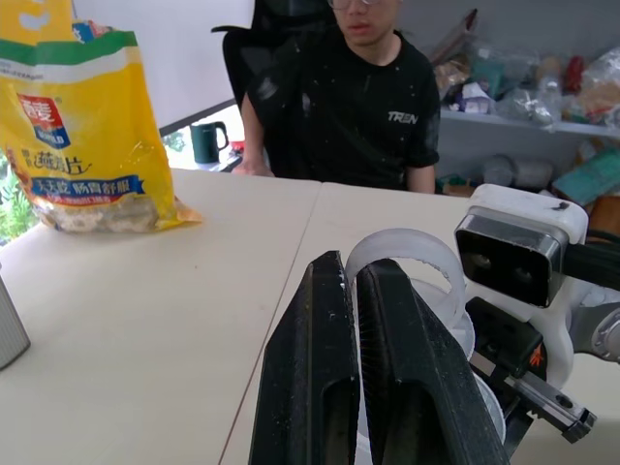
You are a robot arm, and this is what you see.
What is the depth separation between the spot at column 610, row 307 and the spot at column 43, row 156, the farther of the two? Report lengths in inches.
about 8.1 inches
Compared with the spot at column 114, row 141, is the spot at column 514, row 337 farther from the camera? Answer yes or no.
no
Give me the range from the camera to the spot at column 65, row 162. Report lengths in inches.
about 17.3 inches
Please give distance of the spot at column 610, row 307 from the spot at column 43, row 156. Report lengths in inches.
about 22.2 inches
